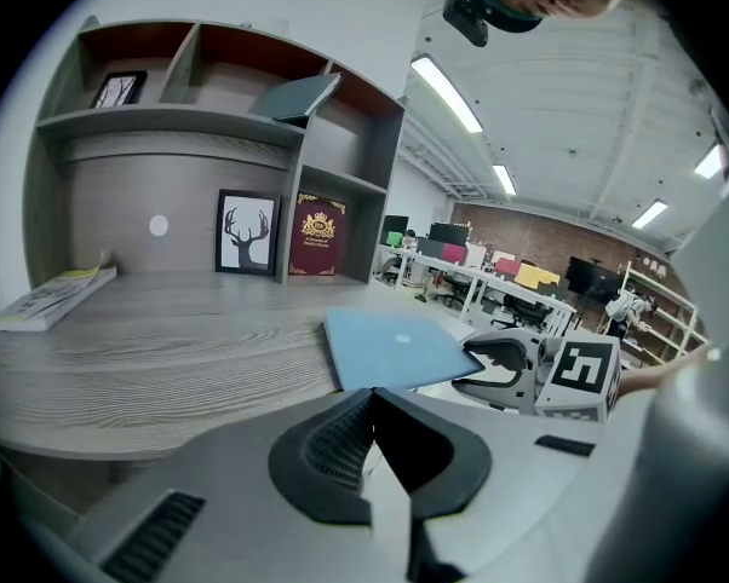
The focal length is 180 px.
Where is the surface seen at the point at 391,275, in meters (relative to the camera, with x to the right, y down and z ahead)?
(0.627, -0.378, 4.175)

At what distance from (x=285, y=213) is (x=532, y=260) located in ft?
17.25

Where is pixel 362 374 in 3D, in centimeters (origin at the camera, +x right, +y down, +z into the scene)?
(-0.2, 8.1, 16.8)

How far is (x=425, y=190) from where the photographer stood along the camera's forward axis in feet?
13.96

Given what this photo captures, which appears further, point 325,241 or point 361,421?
point 325,241

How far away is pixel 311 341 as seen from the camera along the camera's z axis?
227 mm

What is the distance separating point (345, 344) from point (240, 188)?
1.485 feet

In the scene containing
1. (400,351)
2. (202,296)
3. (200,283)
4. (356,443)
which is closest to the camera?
(356,443)

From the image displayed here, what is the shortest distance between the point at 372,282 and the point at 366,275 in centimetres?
3.8

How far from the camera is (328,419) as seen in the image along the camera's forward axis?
0.220 feet

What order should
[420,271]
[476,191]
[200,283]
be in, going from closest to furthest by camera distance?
[200,283] < [420,271] < [476,191]

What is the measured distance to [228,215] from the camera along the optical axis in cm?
36.5

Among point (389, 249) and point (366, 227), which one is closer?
point (366, 227)

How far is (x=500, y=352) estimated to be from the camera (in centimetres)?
22.3

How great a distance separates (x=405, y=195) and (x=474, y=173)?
1649 millimetres

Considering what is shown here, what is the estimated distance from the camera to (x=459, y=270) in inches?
84.75

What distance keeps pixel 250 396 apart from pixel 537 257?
17.716ft

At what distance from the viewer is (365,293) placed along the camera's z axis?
1.527ft

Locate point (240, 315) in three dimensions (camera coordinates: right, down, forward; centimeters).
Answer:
(-18.6, 3.5, 24.4)

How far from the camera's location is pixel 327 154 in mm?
459

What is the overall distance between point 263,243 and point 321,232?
16.0 centimetres

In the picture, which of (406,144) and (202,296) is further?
(406,144)

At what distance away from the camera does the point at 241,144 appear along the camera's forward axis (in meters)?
0.32
